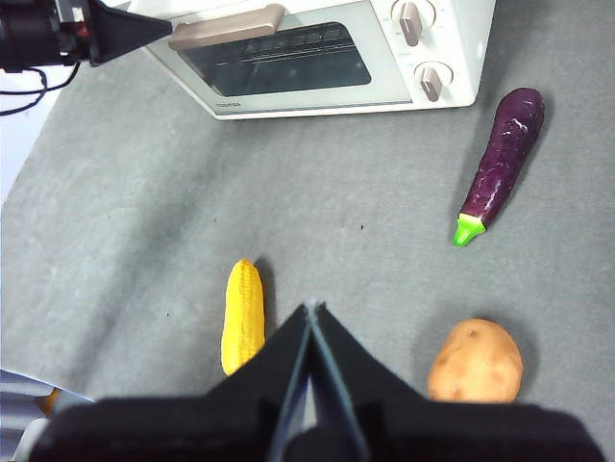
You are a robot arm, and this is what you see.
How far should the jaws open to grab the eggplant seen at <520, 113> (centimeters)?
Around 3.8 cm across.
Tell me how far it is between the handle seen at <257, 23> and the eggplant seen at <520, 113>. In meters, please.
About 0.257 m.
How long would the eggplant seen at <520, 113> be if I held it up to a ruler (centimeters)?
My estimate is 15.0 cm.
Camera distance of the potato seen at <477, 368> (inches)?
12.9 in from the camera.
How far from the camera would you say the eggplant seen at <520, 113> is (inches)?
16.1 in or so.
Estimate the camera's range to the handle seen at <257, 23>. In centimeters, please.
The handle seen at <257, 23> sits about 39.1 cm away.
